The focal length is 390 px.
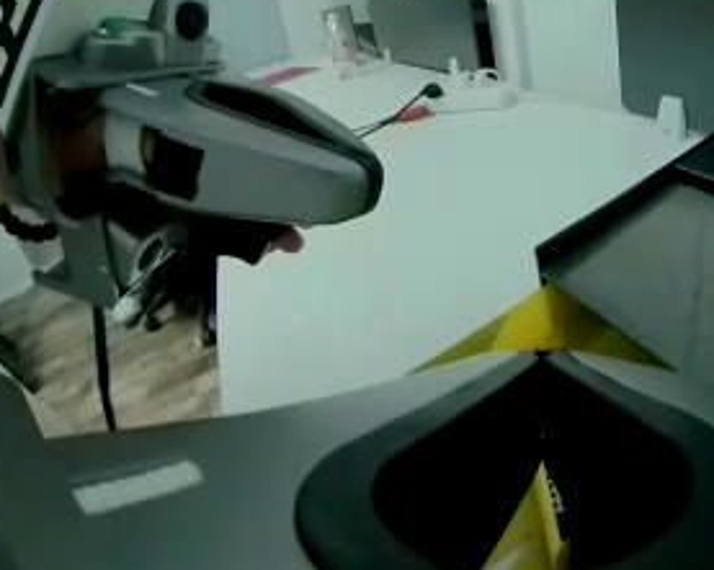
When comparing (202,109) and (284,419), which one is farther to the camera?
(202,109)

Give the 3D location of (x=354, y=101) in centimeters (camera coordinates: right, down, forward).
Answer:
(-3.2, -45.1, 95.6)

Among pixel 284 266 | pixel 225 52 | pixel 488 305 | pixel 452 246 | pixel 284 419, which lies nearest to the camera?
pixel 284 419

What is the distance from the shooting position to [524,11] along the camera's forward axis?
643 mm

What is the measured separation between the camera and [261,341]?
374 millimetres

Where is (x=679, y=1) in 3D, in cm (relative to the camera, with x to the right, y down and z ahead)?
(33.2, -30.8, 24.8)

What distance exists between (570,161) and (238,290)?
40.8cm

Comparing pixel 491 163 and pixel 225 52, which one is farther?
pixel 225 52

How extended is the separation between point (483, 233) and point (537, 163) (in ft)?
0.497

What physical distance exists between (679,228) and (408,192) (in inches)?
13.40

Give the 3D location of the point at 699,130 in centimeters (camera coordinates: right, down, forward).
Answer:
(40.5, -17.2, 32.0)

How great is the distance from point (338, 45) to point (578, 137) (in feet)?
3.381

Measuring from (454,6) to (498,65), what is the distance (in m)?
0.178

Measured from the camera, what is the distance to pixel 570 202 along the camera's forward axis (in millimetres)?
350

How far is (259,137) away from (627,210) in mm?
231

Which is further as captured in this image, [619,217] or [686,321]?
[619,217]

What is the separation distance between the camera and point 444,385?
93 mm

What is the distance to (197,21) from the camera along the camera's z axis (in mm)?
167

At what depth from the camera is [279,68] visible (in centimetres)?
214.6

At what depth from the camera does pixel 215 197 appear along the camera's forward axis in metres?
0.146

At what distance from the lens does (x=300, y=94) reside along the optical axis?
4.180 feet

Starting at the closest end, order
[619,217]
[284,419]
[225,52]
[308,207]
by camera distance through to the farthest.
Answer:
1. [284,419]
2. [308,207]
3. [619,217]
4. [225,52]

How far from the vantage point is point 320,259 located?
1.443 ft
